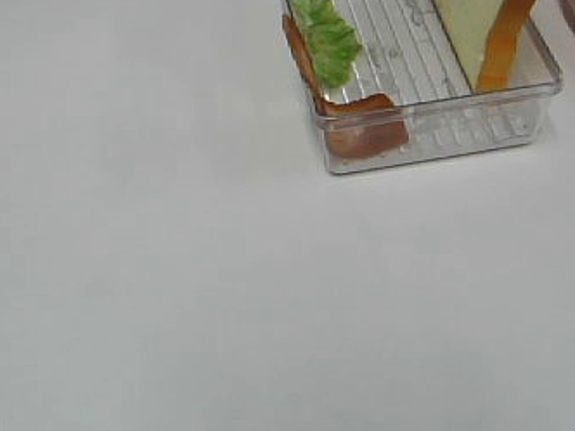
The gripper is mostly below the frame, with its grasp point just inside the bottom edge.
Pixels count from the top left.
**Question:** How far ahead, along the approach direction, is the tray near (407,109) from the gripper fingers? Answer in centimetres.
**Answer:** About 32.8 centimetres.

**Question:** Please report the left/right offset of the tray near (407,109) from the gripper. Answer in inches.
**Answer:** Roughly 2.4 inches right for the tray near (407,109).

